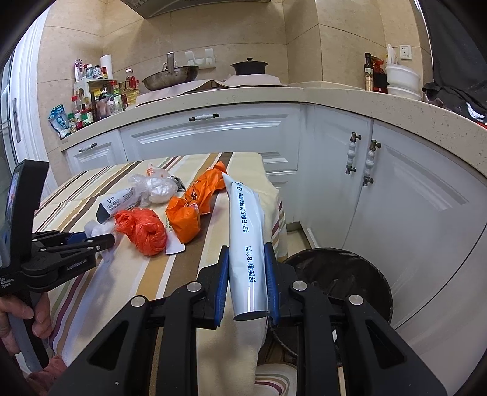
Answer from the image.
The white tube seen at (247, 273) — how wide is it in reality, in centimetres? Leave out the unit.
2.0
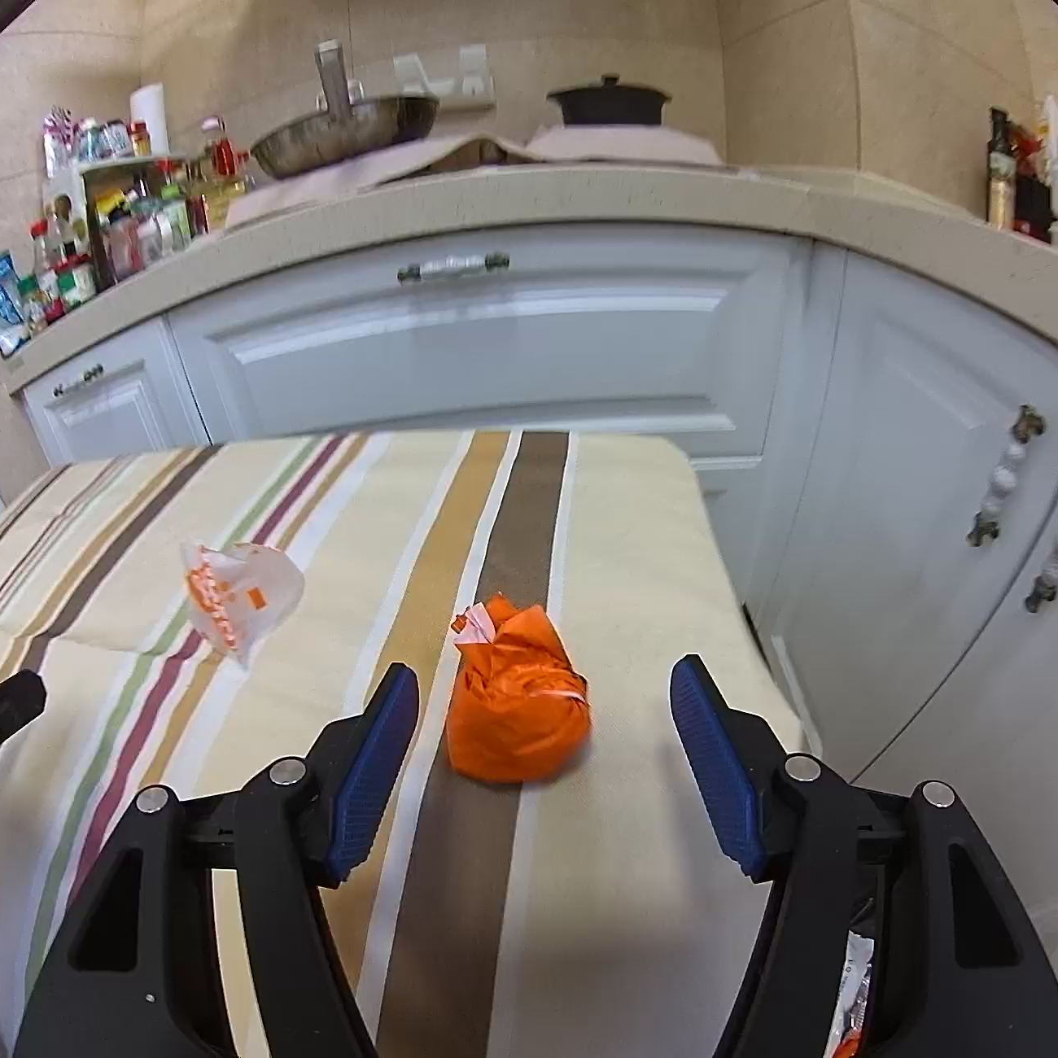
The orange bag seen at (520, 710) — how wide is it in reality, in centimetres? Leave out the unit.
3.8
